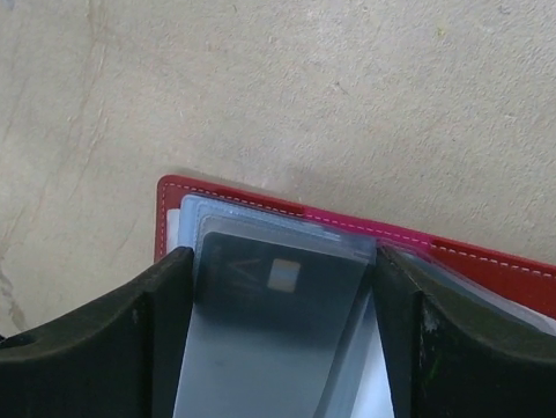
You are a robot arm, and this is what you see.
Find the distance between the point at x=75, y=138 and the camera.
[A] 9.7 centimetres [B] 19.3 centimetres
=> B
Taking depth into account, what's the distance between the point at x=361, y=65 and the point at x=238, y=5?
[A] 18.8 centimetres [B] 9.3 centimetres [C] 4.6 centimetres [D] 2.3 centimetres
=> C
At what distance from the camera does the point at x=241, y=247 appear?
[A] 9.2 centimetres [B] 13.9 centimetres
=> B
Checking: how far is the point at x=361, y=65 from my camera right now?
[A] 23.9 centimetres [B] 14.0 centimetres [C] 40.9 centimetres
=> B
What's the camera's distance to the point at x=238, y=5?
[A] 21.6 centimetres [B] 7.2 centimetres [C] 10.4 centimetres [D] 15.0 centimetres
=> D
How far is the point at x=343, y=112 from me, looking through this camera?
[A] 7.5 centimetres [B] 14.5 centimetres
=> B
What depth does the camera see the point at x=490, y=280 at?
[A] 27.9 centimetres [B] 13.9 centimetres
=> B
Guess how far the point at x=392, y=110 is from the lens.
[A] 8.3 centimetres [B] 14.0 centimetres
=> B
